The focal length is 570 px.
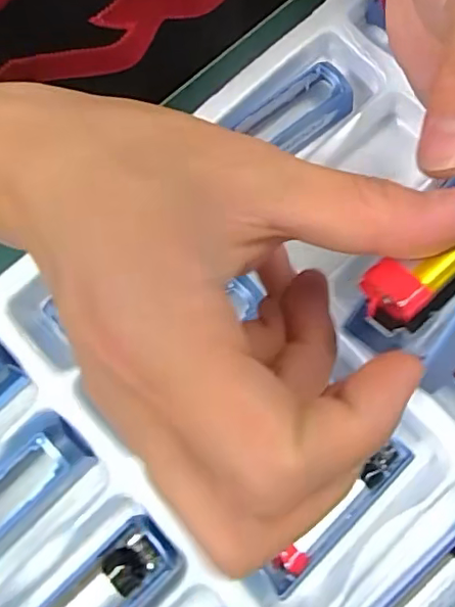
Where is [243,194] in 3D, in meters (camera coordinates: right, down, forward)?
(0.004, -0.026, 0.132)

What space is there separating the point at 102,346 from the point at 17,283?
0.572 ft

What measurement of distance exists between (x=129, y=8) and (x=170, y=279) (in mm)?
185

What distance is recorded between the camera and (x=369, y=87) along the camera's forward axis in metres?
0.289

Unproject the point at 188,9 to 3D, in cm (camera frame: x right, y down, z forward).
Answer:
(-1.9, -14.3, 26.8)

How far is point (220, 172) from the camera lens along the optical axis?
0.435 ft

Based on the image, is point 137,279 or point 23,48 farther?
point 23,48

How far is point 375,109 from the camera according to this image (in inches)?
11.55

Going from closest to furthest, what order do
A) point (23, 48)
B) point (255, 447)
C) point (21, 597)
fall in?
point (255, 447) → point (23, 48) → point (21, 597)

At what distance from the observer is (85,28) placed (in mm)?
241

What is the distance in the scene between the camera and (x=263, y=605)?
25.5 cm

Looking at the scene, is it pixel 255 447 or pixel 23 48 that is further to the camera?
pixel 23 48

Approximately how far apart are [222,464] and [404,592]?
17.9 centimetres

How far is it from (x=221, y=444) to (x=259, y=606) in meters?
0.169

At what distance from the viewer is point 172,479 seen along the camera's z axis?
0.134 meters

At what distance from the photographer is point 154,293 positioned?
0.115 m

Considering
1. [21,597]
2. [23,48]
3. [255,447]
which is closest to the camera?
[255,447]

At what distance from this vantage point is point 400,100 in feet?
0.920

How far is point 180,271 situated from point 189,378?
2.1 centimetres

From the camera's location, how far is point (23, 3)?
218mm

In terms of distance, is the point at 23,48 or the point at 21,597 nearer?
the point at 23,48

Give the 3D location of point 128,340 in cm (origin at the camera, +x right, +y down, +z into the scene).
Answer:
(-1.9, 0.7, 11.7)

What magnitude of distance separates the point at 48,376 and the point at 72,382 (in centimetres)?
1.1
